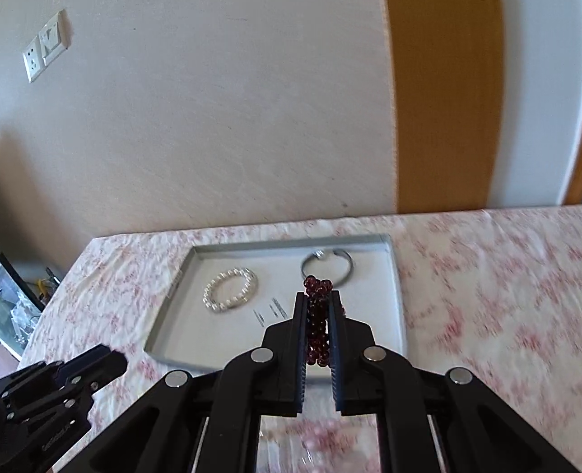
Guess how far the surface at (x=153, y=138) is from the lens. Tell me briefly. Somewhere near 41cm.
Need to know the nearer one: the surface at (x=474, y=220) or the surface at (x=112, y=372). Tell me briefly. The surface at (x=112, y=372) is nearer.
What is the distance between the camera and the surface at (x=235, y=272)? Tell me briefly. It's about 39cm away.
Depth to the surface at (x=194, y=395), please. Tell me briefly. Estimated at 6cm.
In this picture, how far from the camera is the surface at (x=399, y=311)? Tell me briefly. I'd estimate 27cm.
Please tell me the depth of the surface at (x=417, y=303) as seen from the camera. Tell me briefly. It's about 29cm away.
